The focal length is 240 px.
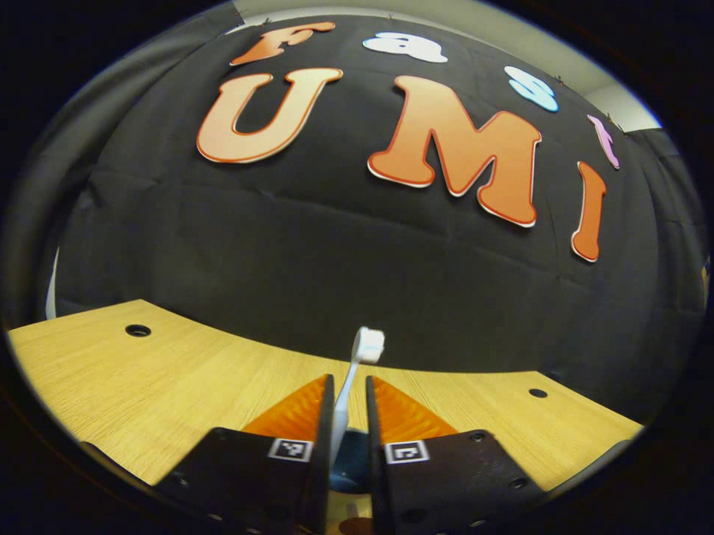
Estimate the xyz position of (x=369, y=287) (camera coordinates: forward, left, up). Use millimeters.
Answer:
(456, -24, -43)

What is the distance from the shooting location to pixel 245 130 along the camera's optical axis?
394 mm

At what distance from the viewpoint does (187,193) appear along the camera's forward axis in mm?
408

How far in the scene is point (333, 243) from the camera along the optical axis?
1.443ft

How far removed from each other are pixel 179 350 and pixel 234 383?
138mm

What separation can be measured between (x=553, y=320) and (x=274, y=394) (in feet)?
2.38

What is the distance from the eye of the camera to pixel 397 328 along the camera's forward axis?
0.47 m

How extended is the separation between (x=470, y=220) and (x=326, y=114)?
0.39 meters

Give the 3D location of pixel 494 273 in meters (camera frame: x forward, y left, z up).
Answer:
(0.472, -0.311, -0.015)

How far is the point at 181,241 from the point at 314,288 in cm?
33.1

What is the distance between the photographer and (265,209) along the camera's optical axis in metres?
0.42

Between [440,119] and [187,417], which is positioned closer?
[187,417]

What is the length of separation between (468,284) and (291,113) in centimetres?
56.7

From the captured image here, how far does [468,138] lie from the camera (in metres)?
0.41

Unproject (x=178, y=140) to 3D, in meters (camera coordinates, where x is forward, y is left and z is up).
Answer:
(0.383, 0.445, 0.366)

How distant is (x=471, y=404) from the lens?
0.34 meters

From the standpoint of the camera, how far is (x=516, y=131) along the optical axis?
0.41 m

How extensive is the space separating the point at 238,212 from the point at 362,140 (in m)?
0.30

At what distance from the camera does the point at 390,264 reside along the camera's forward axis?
45.1cm

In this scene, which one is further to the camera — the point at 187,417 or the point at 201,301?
the point at 201,301

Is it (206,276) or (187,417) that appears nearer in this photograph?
(187,417)
